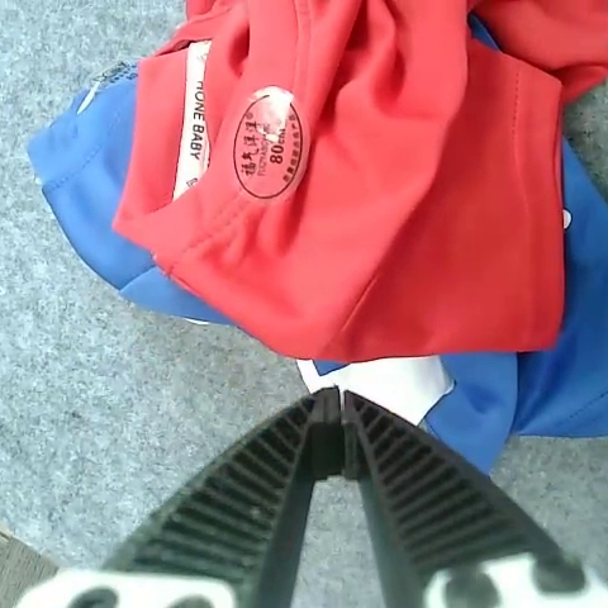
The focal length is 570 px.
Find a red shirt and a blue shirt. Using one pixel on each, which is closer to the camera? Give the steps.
Red shirt: pixel (389, 215), depth ≈ 16.8 cm
Blue shirt: pixel (592, 367), depth ≈ 22.5 cm
Comparison: 16.8 < 22.5
Answer: red shirt
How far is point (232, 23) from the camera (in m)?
0.193
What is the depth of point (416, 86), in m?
0.187
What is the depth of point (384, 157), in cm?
17.6
